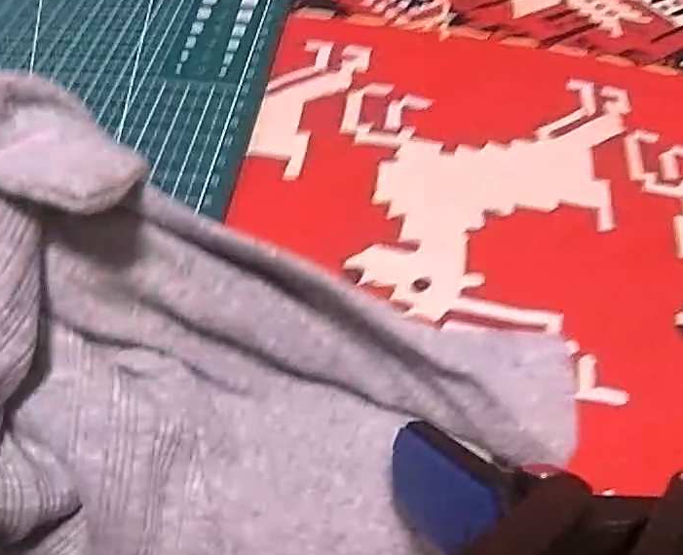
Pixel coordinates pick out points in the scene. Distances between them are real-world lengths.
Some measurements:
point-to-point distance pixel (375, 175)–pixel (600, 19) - 0.166 meters.
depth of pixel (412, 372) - 0.170 meters.
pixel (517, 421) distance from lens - 0.168 meters.
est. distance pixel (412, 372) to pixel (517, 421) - 0.029 meters.
